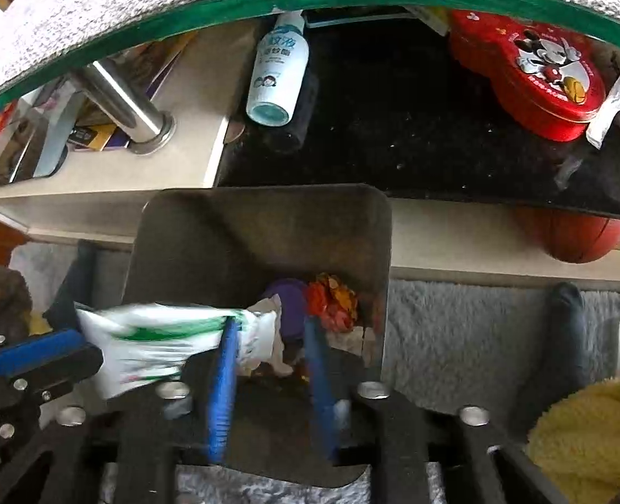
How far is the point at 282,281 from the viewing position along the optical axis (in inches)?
15.80

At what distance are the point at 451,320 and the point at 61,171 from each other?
1.638ft

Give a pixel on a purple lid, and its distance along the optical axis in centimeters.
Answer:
(285, 300), 39.2 centimeters

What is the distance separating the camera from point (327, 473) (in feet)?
0.552

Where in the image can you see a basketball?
[571, 235]

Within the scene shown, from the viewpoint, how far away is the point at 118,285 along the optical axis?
49.1 cm

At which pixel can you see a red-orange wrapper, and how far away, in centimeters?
(330,300), 38.0 centimeters

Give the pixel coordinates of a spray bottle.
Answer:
(278, 66)

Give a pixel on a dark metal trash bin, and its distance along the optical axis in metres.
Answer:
(259, 235), 0.323 metres

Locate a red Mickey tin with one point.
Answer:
(539,75)

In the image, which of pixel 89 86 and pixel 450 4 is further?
pixel 89 86

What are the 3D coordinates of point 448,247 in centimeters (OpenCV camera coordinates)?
(15.7, -0.4, 36.1)

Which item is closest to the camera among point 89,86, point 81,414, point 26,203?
point 81,414

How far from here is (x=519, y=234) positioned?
33.1cm

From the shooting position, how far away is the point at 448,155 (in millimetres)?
234

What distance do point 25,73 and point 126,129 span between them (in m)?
0.158

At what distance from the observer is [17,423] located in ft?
0.250

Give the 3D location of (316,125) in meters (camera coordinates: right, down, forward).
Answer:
(0.007, -0.102, 0.262)

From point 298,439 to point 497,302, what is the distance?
1.057 ft

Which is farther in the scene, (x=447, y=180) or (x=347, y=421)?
(x=447, y=180)

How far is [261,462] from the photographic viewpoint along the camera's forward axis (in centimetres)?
17.7

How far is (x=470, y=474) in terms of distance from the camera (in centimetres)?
5.2

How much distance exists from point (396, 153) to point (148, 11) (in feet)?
0.648
